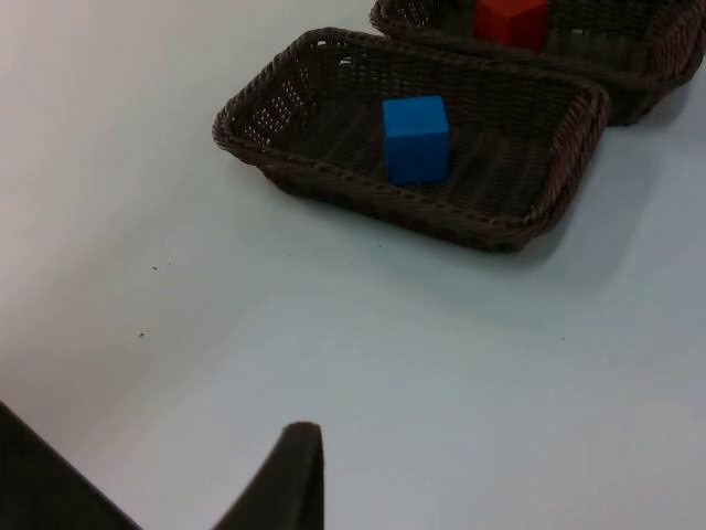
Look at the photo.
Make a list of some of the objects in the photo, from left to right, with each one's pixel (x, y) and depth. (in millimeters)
1. blue cube: [416, 129], 528 mm
2. red cube: [514, 23], 625 mm
3. brown wicker basket: [525, 138], 588 mm
4. brown wicker basket: [640, 51], 664 mm

